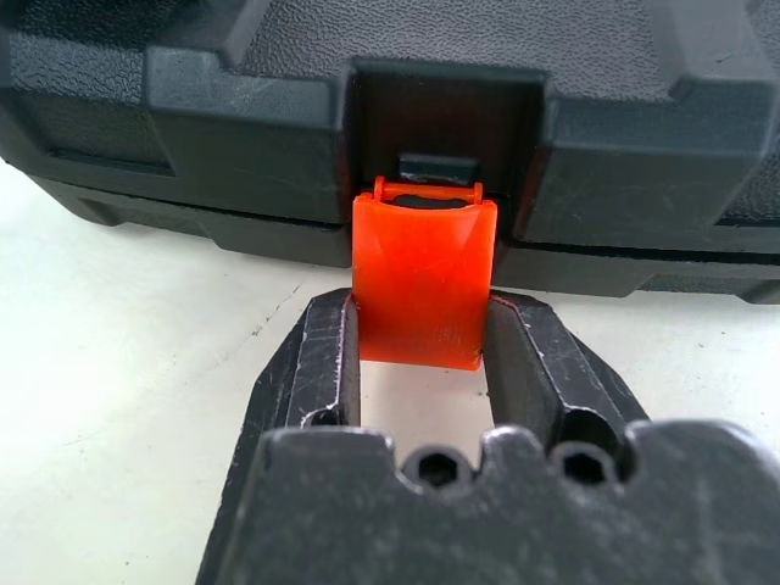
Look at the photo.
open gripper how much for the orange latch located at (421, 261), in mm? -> It measures about 25 mm.
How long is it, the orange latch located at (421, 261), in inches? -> Around 1.4 in long.
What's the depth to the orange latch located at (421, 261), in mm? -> I'd say 89 mm.
